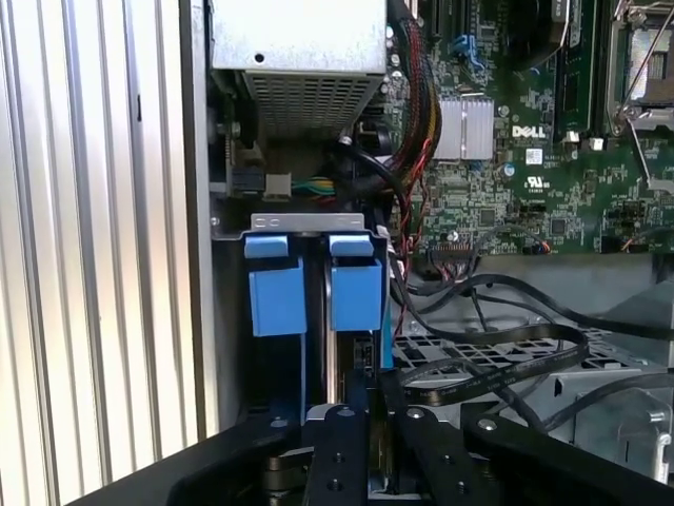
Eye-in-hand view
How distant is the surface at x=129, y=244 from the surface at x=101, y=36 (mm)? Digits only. 143
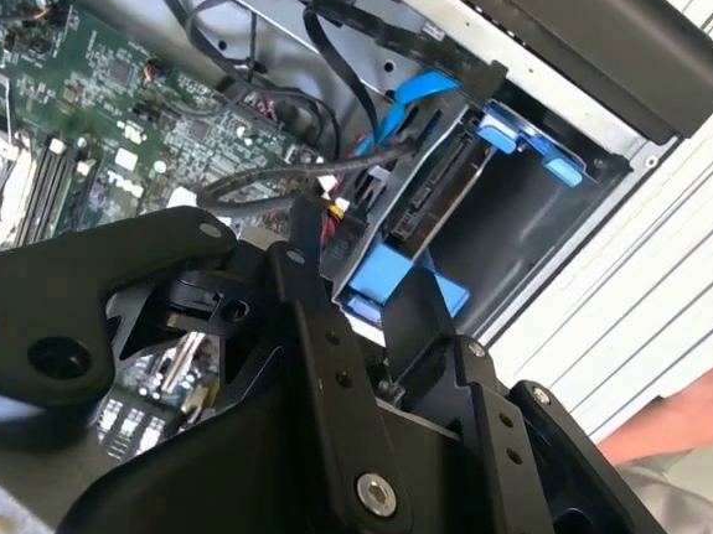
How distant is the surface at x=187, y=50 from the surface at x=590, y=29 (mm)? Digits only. 251
